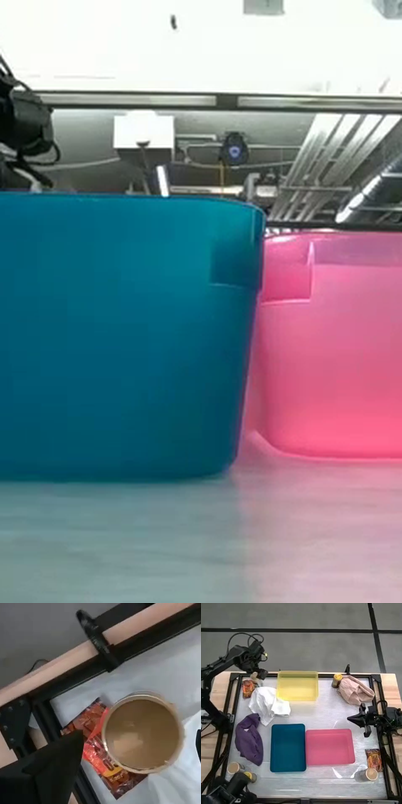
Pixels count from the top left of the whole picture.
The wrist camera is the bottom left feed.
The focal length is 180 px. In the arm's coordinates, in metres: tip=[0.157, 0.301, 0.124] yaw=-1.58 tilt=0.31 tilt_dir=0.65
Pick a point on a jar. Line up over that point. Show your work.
Jar: pixel (141, 733)
Where the gripper would land: (145, 730)
Offset right in the picture ≈ -0.003 m
Offset up in the picture ≈ -0.002 m
Picture right, in the arm's axes = (cos(yaw), sin(yaw)) = (cos(-1.58), sin(-1.58)) = (-0.009, -1.000)
Picture up, in the arm's axes = (-sin(yaw), cos(yaw)) = (1.000, -0.009)
Move = offset right × picture right + offset up × picture up = -0.003 × (-0.009, -1.000) + (-0.002) × (1.000, -0.009) = (-0.002, 0.003) m
Goal = tip + move = (0.157, 0.301) + (-0.002, 0.003) = (0.155, 0.304) m
Distance to move = √((-0.002)² + 0.003²) = 0.004 m
Lined up before the move (within 0.02 m)? 0.004 < 0.02, so yes
